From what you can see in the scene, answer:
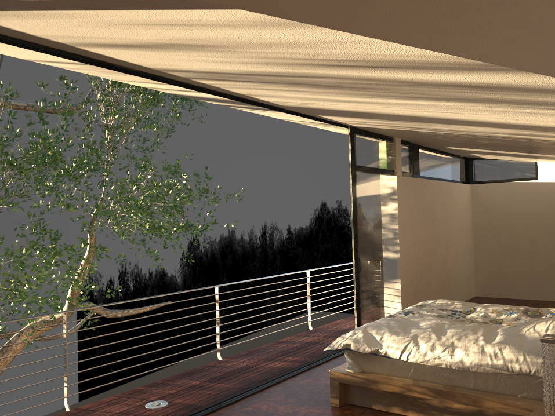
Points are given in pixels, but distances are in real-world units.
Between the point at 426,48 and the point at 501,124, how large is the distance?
2.41 metres

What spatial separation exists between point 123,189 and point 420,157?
423cm

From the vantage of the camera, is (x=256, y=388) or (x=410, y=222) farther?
(x=410, y=222)

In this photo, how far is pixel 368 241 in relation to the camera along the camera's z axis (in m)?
5.95

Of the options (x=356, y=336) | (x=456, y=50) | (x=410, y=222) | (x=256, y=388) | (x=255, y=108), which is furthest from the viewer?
(x=410, y=222)

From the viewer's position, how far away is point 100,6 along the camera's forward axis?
211cm

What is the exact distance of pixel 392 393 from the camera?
146 inches

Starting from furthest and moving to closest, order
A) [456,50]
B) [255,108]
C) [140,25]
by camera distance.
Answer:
[255,108] > [140,25] > [456,50]

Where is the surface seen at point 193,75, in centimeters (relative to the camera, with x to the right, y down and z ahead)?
(-56, -89, 349)

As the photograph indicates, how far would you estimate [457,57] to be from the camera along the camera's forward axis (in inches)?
87.5

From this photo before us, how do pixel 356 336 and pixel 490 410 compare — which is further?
pixel 356 336

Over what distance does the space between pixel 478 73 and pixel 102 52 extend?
212cm

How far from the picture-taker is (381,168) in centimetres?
627

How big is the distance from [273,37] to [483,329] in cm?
257

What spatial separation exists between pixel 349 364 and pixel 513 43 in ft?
8.73

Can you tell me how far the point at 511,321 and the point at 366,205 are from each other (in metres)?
2.36

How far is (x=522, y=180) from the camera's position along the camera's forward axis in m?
8.35

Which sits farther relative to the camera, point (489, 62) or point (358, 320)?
point (358, 320)

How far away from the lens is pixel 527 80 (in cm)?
252

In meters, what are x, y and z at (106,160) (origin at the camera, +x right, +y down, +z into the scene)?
(-2.65, -0.74, 8.22)

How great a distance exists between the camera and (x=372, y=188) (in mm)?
6067

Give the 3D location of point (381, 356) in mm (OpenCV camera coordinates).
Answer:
(765, 1099, 3747)

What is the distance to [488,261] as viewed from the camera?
863 cm
